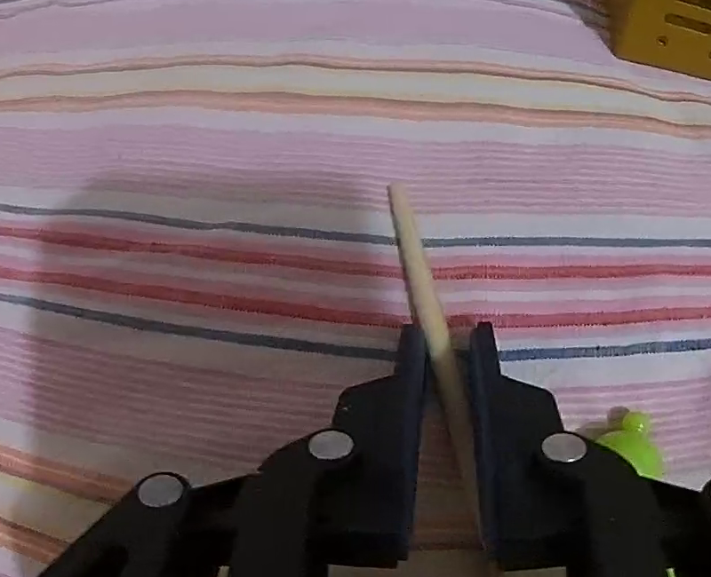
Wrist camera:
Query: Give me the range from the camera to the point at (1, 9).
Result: 20.3 centimetres
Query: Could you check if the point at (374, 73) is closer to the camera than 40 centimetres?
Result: yes
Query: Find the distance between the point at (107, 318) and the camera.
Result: 13.4 centimetres
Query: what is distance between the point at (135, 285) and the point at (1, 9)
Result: 18.7 centimetres
